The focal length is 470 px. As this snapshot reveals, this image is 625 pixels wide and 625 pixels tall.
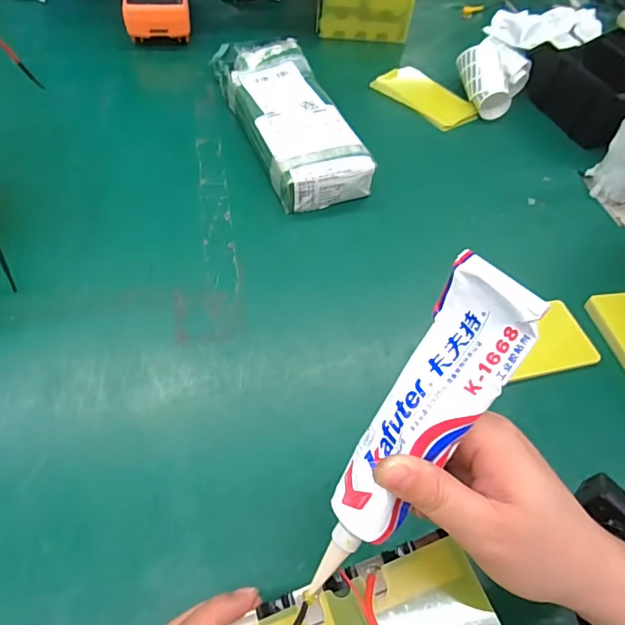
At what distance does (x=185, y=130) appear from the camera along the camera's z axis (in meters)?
0.580

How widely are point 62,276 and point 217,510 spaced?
261mm

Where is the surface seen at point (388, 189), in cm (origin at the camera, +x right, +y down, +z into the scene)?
(8.7, -14.0, 54.0)

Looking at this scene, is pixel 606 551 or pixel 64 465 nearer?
pixel 606 551

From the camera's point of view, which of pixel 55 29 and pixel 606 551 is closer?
pixel 606 551

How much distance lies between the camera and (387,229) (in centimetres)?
50.2

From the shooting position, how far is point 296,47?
1.998 ft

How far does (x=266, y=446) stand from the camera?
1.160 feet

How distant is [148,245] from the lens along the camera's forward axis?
1.528 ft

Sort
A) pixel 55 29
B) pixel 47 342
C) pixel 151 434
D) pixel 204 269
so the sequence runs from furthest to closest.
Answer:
1. pixel 55 29
2. pixel 204 269
3. pixel 47 342
4. pixel 151 434

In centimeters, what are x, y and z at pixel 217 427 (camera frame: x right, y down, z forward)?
(-7.3, 8.8, 36.1)

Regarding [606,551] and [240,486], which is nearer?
[606,551]

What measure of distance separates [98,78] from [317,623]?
0.676m

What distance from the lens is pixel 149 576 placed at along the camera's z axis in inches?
11.74

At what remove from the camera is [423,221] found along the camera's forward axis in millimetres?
514

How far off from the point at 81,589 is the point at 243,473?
11.8 cm

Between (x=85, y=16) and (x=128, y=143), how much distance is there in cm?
35.0

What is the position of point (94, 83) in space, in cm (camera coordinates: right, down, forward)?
(-28.5, -29.9, 62.3)

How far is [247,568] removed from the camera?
1.003 ft

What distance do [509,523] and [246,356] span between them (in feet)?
0.815

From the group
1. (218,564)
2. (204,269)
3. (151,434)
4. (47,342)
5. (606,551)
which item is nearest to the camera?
(606,551)

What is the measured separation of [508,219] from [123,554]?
48.3 centimetres

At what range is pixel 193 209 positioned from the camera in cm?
50.1
